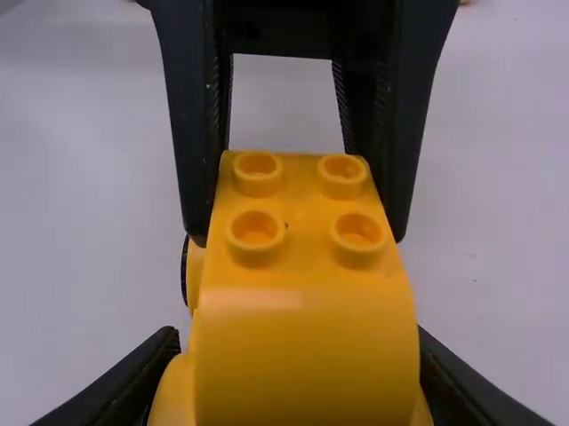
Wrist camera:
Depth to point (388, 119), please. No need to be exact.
68 mm.
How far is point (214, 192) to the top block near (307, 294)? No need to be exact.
29 mm.
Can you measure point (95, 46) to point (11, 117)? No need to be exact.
109 mm.
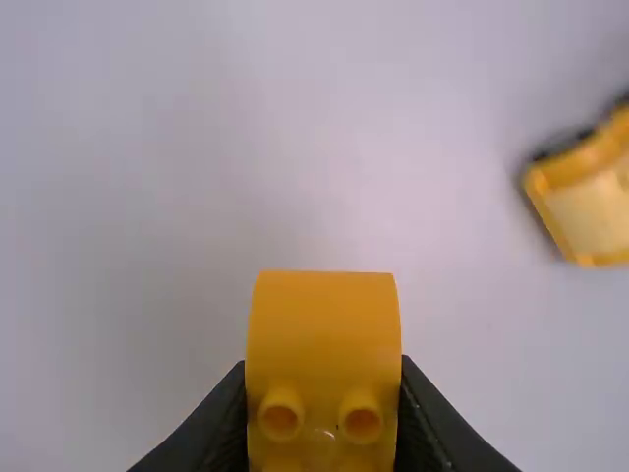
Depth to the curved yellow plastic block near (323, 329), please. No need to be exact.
80 mm.
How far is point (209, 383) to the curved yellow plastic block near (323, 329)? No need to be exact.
137 mm.
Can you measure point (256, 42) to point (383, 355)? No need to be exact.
164 mm.
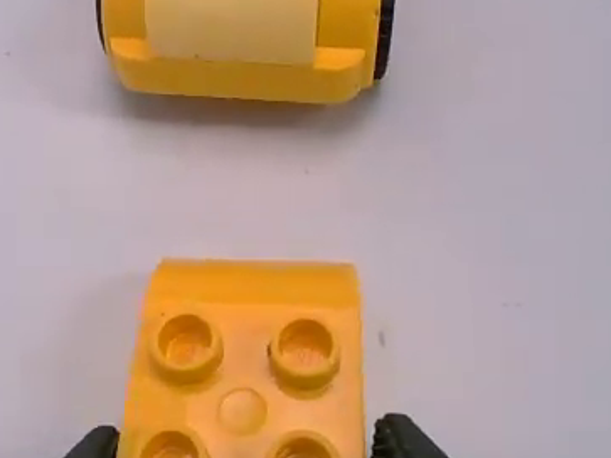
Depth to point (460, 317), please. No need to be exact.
120 mm.
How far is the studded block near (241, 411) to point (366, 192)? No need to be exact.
60 mm.
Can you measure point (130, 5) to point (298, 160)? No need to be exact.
46 mm.
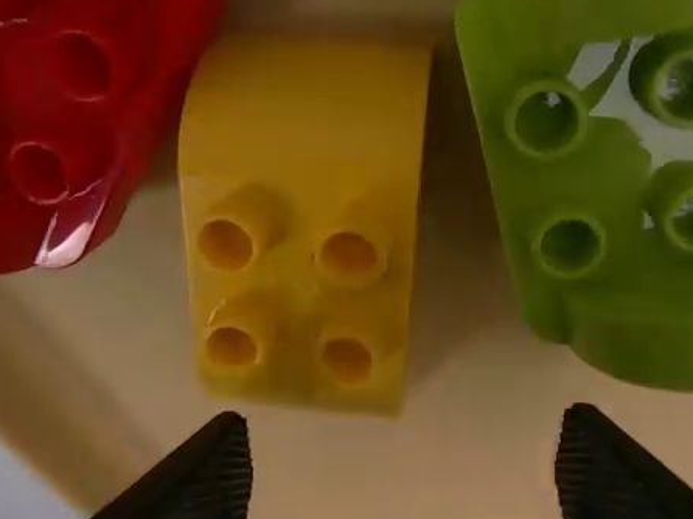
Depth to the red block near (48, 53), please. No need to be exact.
71 mm.
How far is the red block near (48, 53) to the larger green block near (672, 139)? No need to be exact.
74 mm.
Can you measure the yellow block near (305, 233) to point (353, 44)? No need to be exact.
28 mm.
